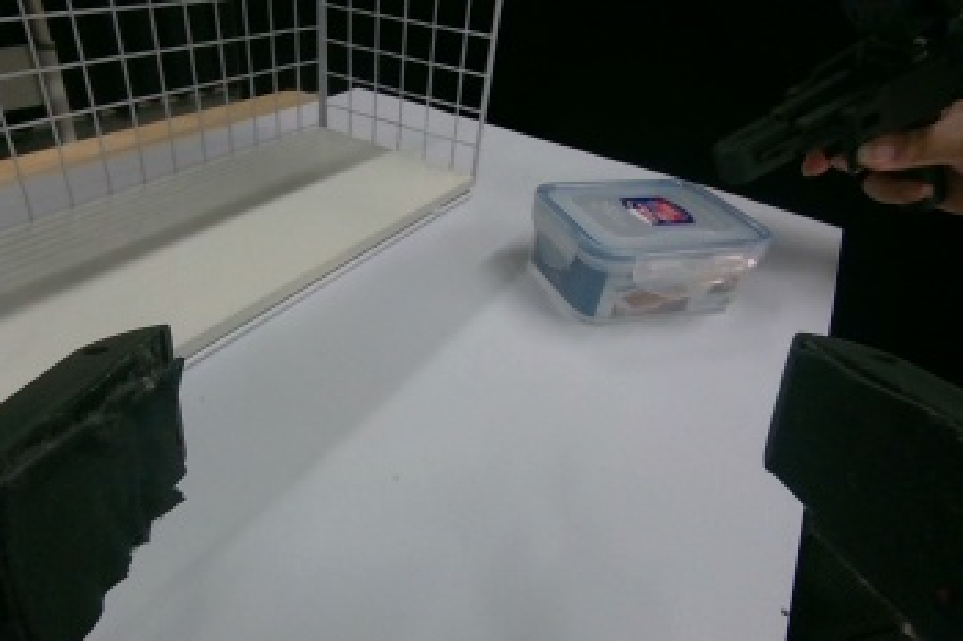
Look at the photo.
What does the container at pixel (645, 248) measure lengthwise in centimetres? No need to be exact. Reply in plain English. Along its longest axis, the container at pixel (645, 248) measures 13 centimetres.
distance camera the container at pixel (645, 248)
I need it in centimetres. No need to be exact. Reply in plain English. The distance from the camera to the container at pixel (645, 248) comes out to 32 centimetres.
